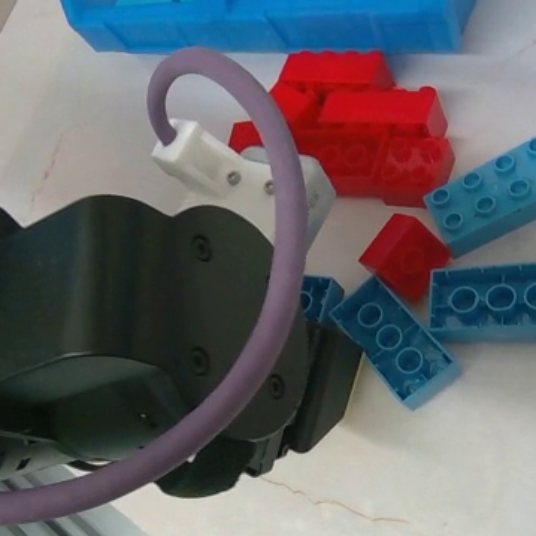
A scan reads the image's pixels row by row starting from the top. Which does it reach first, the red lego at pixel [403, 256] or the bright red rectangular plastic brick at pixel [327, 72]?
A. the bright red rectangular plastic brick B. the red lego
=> A.
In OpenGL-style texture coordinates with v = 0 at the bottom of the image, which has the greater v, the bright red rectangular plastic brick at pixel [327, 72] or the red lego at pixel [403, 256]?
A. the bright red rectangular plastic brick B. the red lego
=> A.
